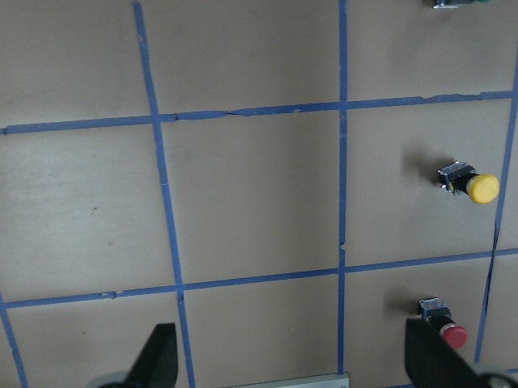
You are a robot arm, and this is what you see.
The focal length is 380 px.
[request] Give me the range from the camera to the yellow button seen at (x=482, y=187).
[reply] Depth: 46.2 cm.
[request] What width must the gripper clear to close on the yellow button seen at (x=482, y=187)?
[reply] roughly 3.9 cm
